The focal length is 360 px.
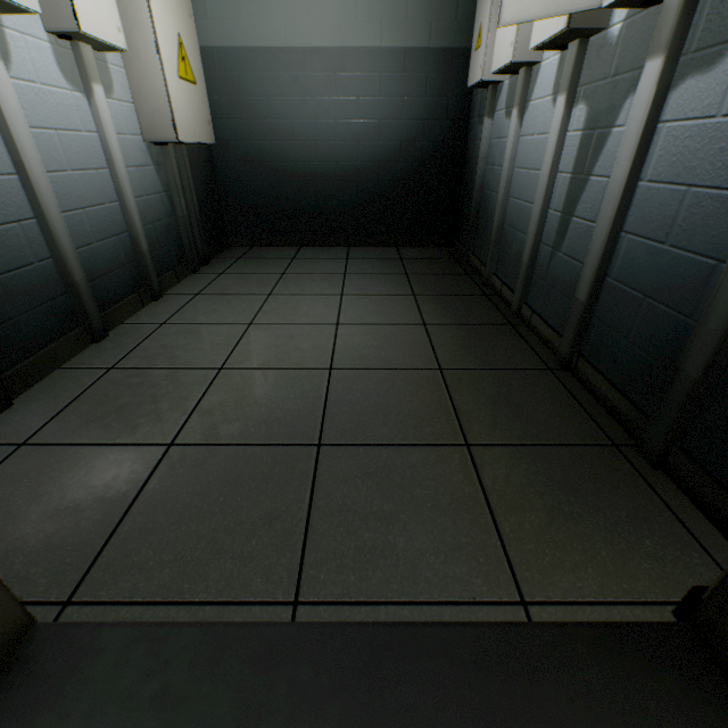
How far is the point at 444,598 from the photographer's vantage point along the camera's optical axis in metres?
0.81

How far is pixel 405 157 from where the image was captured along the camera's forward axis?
3.42 meters

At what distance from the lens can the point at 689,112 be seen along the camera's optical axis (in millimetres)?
1062

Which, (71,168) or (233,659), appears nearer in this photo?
(233,659)

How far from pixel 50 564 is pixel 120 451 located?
388 millimetres

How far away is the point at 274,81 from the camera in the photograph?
313 cm

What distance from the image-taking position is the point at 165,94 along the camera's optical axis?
86.7 inches

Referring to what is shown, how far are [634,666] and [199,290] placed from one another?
277 cm

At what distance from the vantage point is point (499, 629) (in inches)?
28.8

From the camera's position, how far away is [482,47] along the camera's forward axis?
240 cm

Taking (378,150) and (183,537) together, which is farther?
(378,150)

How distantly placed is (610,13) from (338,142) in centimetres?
240

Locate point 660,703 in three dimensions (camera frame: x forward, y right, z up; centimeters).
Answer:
(63, 52, -59)

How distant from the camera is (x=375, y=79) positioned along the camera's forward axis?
10.3 ft

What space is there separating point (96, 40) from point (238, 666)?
2.56 m

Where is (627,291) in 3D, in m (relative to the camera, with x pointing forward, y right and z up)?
(1.31, 0.95, 0.26)

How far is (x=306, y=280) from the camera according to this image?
2.81m

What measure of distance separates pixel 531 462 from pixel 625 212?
3.16 feet

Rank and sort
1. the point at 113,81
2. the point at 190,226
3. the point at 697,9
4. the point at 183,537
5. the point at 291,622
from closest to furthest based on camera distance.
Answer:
1. the point at 291,622
2. the point at 183,537
3. the point at 697,9
4. the point at 113,81
5. the point at 190,226

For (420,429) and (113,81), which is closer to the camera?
(420,429)

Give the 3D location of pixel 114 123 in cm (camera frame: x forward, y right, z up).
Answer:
(205, -141, 136)

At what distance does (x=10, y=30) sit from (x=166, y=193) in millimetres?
1158

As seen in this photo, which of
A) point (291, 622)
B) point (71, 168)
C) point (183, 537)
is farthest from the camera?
point (71, 168)
